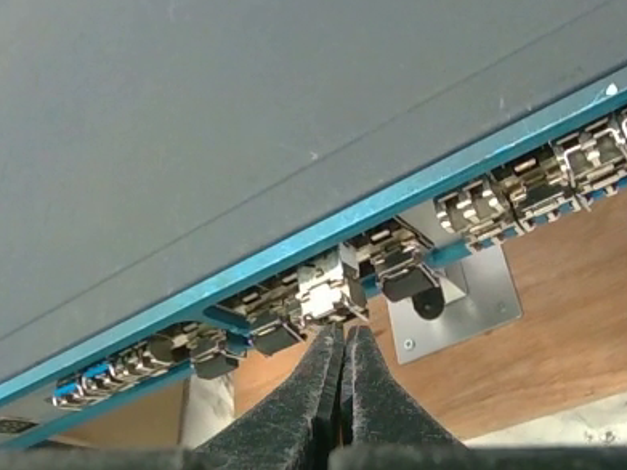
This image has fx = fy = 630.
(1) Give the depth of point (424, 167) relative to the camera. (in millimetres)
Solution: 136
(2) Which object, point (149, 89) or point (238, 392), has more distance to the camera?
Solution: point (238, 392)
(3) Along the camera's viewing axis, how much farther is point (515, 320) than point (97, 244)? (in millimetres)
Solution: 221
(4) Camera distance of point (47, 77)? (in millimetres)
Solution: 264
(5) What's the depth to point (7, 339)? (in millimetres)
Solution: 208
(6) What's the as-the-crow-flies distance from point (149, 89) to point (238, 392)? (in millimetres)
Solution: 394
